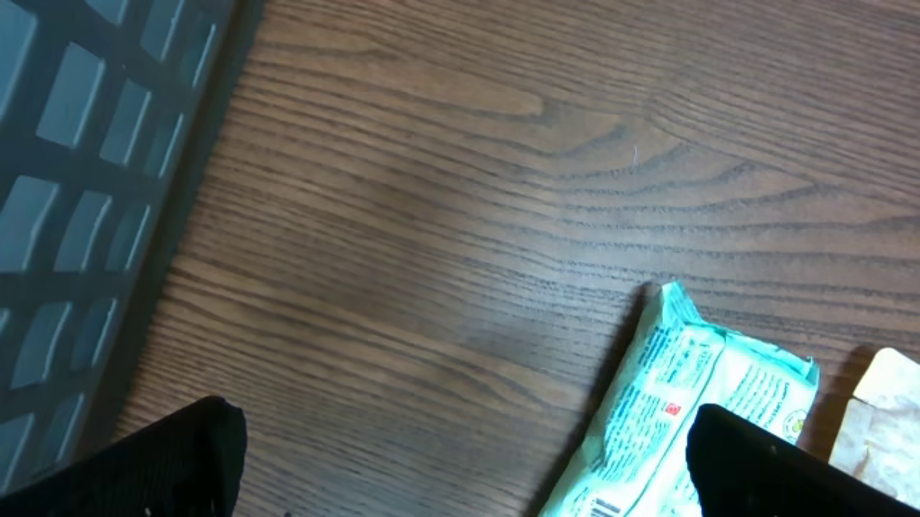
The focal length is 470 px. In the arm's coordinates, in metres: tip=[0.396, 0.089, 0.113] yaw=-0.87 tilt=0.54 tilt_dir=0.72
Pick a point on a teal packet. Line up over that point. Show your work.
Teal packet: at (695, 365)
Spot straight below the gripper: (462, 355)
Offset right in the image ≈ 0.091 m
Offset up in the image ≈ -0.001 m
Image right, in the arm's axes = (cos(yaw), sin(yaw)) = (cos(-0.87), sin(-0.87)) = (0.645, -0.764)
Image up, in the arm's axes = (-sin(yaw), cos(yaw)) = (0.764, 0.645)
Move = offset right × image right + offset up × image up = 0.091 × (0.645, -0.764) + (-0.001) × (0.764, 0.645) = (0.058, -0.070) m
Target = tip + move = (0.396, 0.089) + (0.058, -0.070) = (0.454, 0.019) m
Distance to move = √(0.058² + (-0.070)²) = 0.091 m
Already lined up (within 0.02 m)? 0.091 ≥ 0.02, so no
